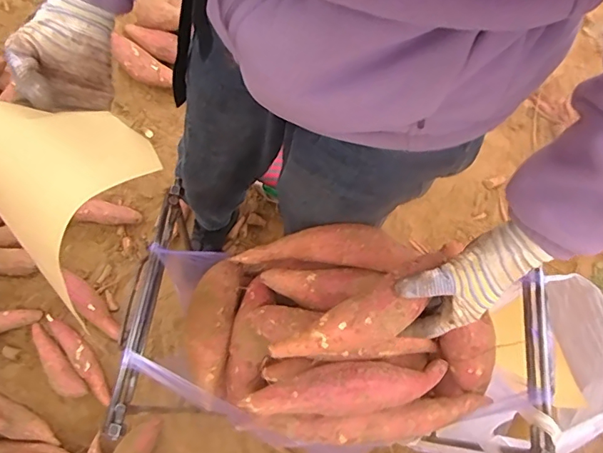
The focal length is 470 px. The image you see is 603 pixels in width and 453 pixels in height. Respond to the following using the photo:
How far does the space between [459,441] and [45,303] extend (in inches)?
40.69

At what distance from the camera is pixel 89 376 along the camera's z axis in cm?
109.1

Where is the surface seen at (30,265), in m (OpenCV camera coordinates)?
(-0.707, 0.101, 1.189)

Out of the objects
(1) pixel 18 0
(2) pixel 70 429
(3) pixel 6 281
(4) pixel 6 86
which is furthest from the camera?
(1) pixel 18 0

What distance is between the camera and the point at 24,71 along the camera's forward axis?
1.355ft

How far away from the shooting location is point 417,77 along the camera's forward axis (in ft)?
1.120

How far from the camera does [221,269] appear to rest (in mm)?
641

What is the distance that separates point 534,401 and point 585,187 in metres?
0.267

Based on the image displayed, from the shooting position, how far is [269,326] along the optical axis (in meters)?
0.564

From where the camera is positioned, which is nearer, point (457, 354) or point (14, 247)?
point (457, 354)

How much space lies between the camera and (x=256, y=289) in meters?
0.620

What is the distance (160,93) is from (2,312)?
0.786 m

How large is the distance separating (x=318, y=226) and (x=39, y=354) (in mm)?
882

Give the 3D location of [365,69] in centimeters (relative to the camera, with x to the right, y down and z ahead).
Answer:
(4.6, -11.2, 34.3)

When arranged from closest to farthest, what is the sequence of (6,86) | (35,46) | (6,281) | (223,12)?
(223,12), (35,46), (6,281), (6,86)

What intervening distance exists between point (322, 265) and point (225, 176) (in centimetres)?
26.5

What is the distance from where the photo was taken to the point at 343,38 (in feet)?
1.080

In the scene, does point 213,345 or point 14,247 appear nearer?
point 213,345

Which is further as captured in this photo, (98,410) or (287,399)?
(98,410)

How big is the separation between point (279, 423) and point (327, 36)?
443mm

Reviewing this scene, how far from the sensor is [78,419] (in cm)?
110.7

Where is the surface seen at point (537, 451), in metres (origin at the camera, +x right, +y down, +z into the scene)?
(0.243, 0.233, 0.497)

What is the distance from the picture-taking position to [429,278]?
452 mm
